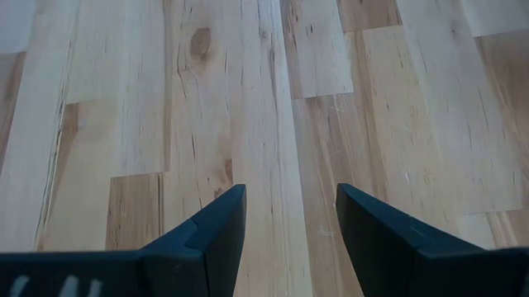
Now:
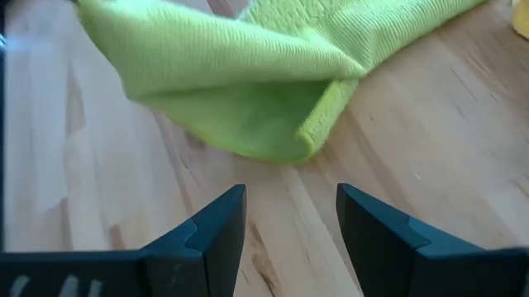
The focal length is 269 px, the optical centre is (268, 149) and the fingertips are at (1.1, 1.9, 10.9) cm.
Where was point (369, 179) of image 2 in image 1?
[361, 169]
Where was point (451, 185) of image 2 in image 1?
[433, 195]
